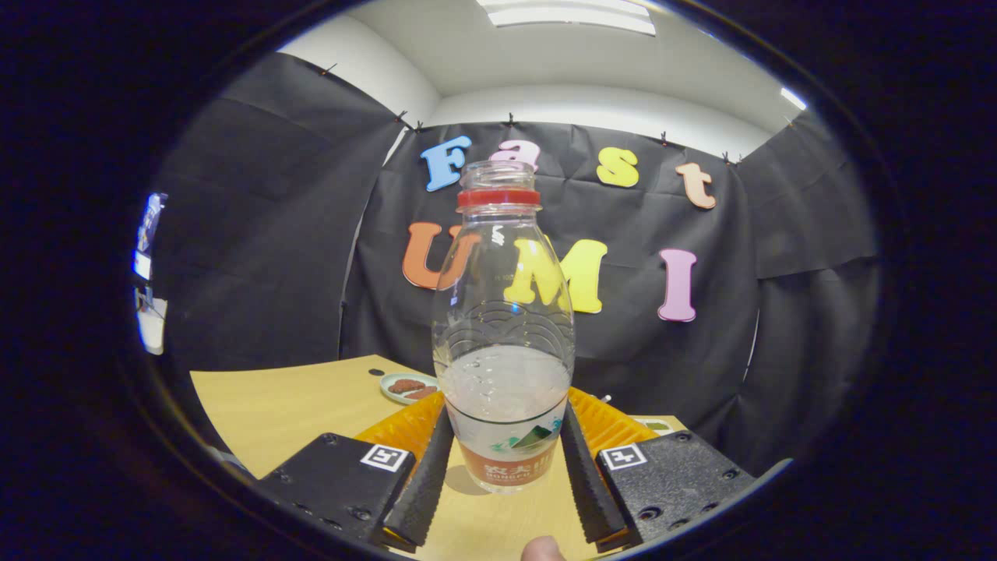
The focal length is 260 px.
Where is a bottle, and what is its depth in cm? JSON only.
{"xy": [503, 318], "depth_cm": 8.9}
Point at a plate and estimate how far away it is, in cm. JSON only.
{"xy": [389, 379], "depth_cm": 62.1}
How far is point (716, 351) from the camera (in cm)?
66.5
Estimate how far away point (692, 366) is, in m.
0.683
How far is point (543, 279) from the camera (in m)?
0.092
